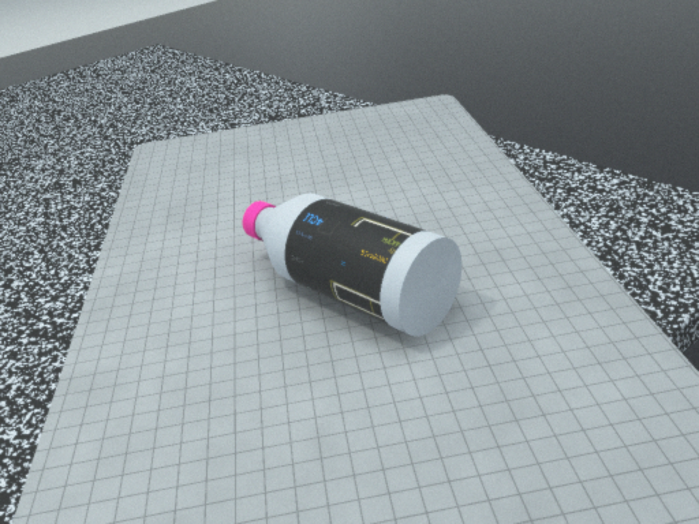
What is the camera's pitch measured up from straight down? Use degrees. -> 58
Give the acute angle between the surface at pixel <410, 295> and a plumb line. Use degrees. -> 0
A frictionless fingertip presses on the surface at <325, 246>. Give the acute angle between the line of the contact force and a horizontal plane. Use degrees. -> 41
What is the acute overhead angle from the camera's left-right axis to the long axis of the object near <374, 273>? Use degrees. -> 43
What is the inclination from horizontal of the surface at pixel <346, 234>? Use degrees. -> 26
